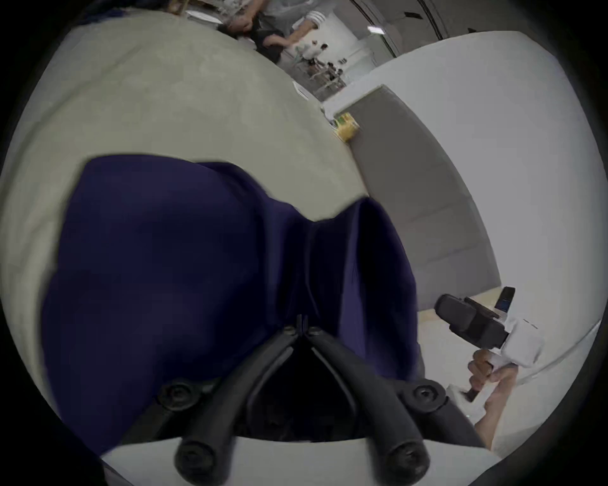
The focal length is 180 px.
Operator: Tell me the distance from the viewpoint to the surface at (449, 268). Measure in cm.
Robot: Looks like 45 cm.
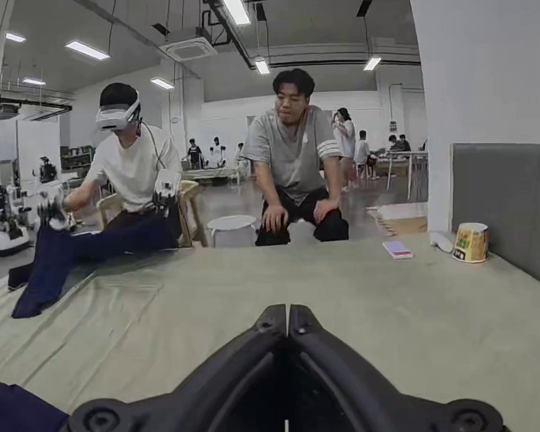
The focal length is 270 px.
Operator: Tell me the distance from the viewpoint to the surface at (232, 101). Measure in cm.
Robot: Looks like 792 cm.
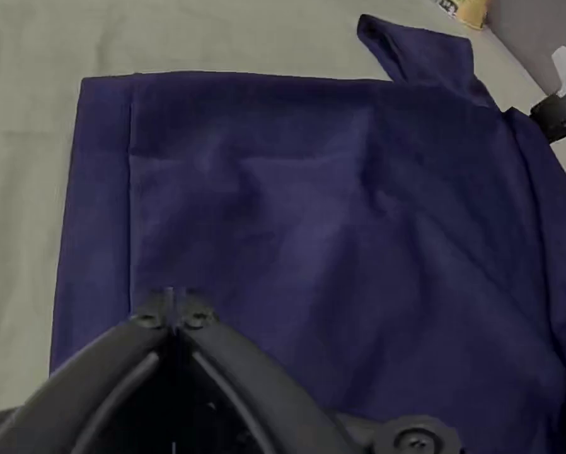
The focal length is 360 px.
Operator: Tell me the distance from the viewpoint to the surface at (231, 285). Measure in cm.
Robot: Looks like 23 cm.
